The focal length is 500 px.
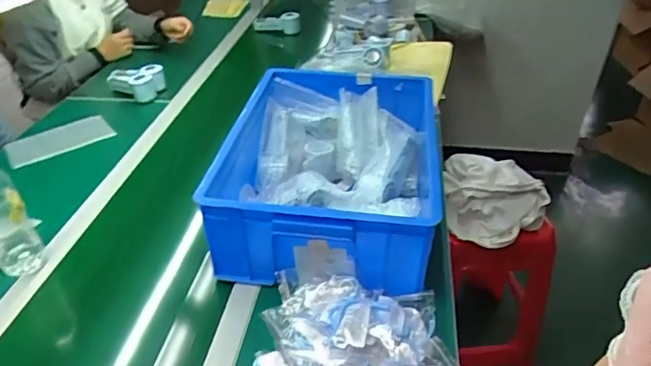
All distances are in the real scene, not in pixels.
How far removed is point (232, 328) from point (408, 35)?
3.227 feet

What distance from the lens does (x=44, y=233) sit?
161.8 cm

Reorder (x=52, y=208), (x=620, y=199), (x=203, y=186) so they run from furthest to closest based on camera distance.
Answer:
(x=620, y=199) → (x=52, y=208) → (x=203, y=186)

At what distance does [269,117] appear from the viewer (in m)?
0.960

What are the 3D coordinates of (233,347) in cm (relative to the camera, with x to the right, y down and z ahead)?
(-12.8, 22.8, 69.4)

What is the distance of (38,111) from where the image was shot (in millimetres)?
1589

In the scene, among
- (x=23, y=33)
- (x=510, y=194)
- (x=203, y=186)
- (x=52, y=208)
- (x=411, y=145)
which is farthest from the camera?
(x=52, y=208)

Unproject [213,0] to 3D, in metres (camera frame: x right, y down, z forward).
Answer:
(-0.477, -0.776, 2.128)

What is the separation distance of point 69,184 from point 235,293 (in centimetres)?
103.6

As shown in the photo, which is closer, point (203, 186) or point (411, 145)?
point (203, 186)

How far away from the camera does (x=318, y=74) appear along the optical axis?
989 mm

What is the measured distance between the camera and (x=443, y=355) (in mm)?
668

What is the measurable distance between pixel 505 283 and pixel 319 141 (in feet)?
3.260

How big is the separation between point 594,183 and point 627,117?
1.201ft

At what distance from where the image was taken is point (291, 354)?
645mm

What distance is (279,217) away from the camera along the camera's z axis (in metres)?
0.684

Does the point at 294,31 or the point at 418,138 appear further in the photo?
the point at 294,31

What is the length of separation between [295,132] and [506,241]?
536mm

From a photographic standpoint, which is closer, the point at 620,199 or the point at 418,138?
the point at 418,138

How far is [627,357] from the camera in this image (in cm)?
27.0

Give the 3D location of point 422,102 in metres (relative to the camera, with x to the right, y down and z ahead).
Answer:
(0.207, -0.173, 1.072)

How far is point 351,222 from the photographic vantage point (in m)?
0.671

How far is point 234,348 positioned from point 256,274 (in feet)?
0.406
